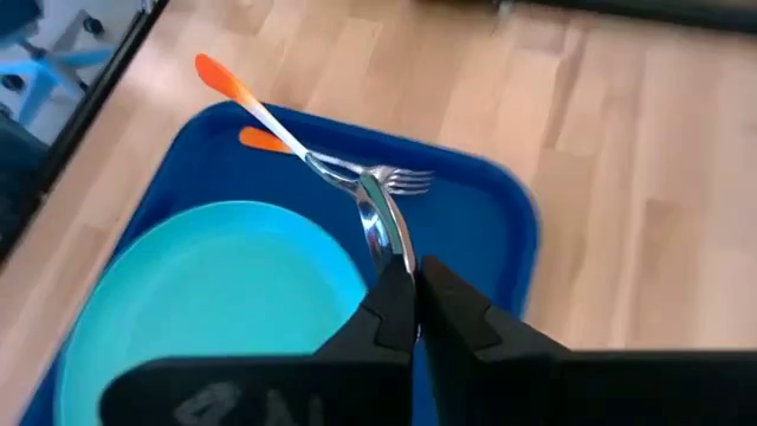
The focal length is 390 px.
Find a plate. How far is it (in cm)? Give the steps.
Location: (234, 283)
Endpoints: (67, 343), (343, 249)
Size in the image = √((343 - 67)² + (343 - 249)²) = 292 px
Physical size ≈ 22.9 cm
Depth = focal length × physical size / size in the image = 390 × 22.9 / 292 = 30.6 cm
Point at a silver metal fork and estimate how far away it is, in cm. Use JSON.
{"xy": [403, 181], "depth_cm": 35.5}
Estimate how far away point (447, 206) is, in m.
0.347
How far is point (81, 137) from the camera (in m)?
0.423
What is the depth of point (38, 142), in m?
0.411
